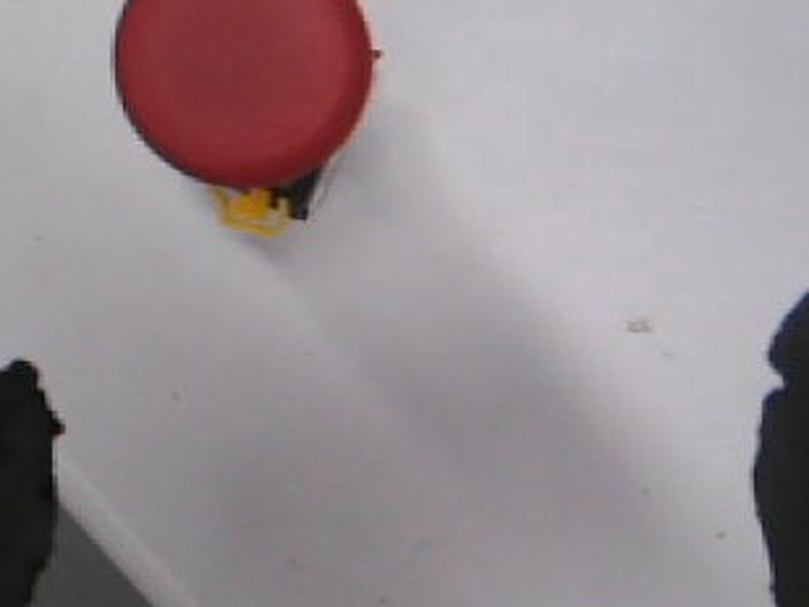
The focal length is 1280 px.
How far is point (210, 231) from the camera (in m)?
0.259
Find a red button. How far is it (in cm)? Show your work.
Location: (247, 53)
Opposite edges: (116, 60), (373, 60)
Size in the image = 373 - 116 = 257 px
Actual size ≈ 3.7 cm
Distance from the camera = focal length * actual size / size in the image = 1280 * 3.7 / 257 = 18.4 cm
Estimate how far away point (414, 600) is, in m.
0.252
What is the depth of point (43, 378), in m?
0.255
